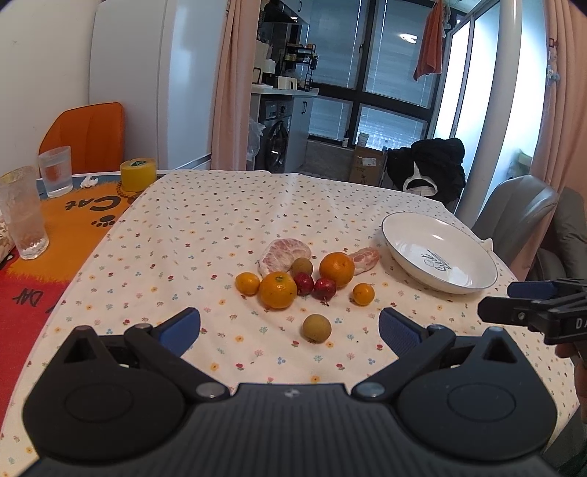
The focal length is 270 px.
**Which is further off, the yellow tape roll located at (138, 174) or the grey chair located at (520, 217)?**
The grey chair.

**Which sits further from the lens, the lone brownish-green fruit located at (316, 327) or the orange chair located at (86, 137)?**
The orange chair.

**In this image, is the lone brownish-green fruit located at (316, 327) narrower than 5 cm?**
Yes.

